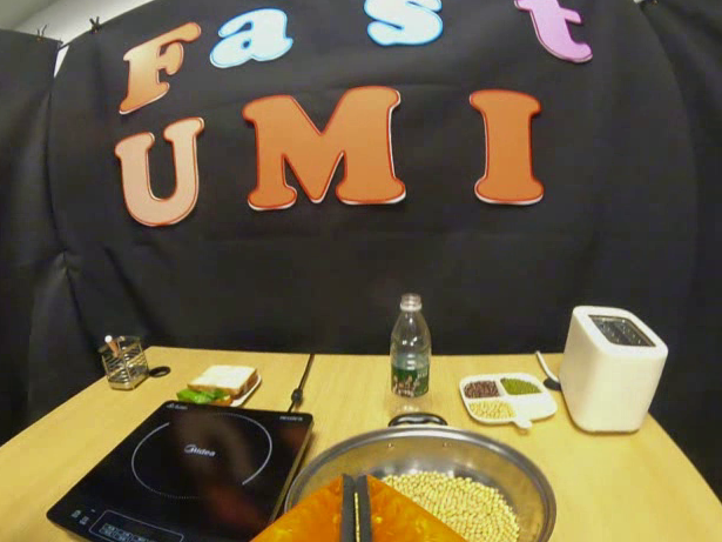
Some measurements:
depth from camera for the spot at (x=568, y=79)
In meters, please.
0.677 meters
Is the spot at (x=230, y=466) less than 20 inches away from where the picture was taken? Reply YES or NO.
YES
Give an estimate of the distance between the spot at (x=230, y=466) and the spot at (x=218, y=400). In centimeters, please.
20.5 centimeters
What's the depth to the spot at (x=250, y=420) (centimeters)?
45.2 centimeters
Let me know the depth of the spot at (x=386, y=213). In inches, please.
31.1 inches
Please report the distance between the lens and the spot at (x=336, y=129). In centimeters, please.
75.9 centimeters
